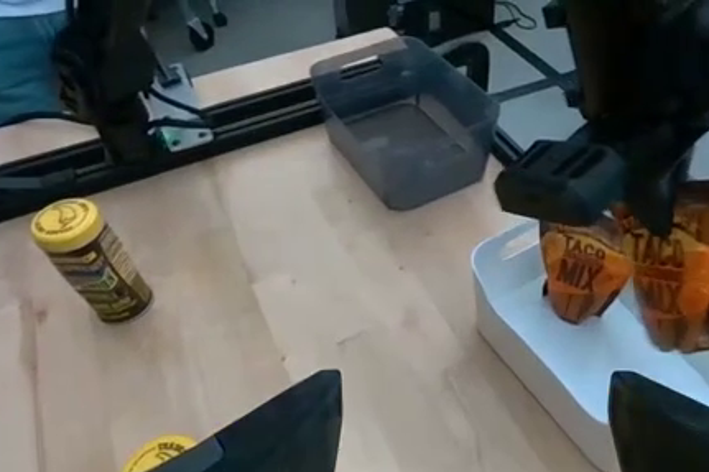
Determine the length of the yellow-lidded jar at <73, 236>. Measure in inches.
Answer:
Approx. 4.5 in
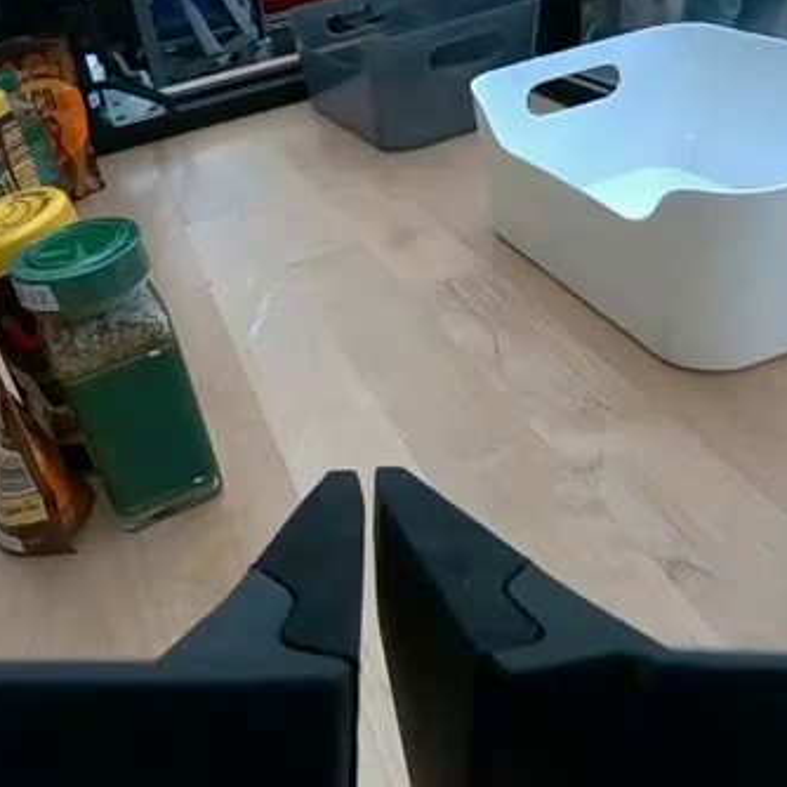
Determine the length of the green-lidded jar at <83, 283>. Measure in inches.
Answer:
Approx. 4.3 in
